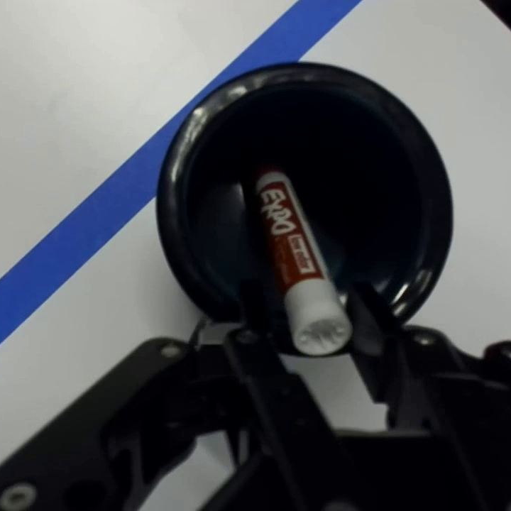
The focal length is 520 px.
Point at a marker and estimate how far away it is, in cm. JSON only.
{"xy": [318, 320], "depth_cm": 16.1}
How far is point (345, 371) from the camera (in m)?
0.270
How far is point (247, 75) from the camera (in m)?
0.184
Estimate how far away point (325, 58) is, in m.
0.282
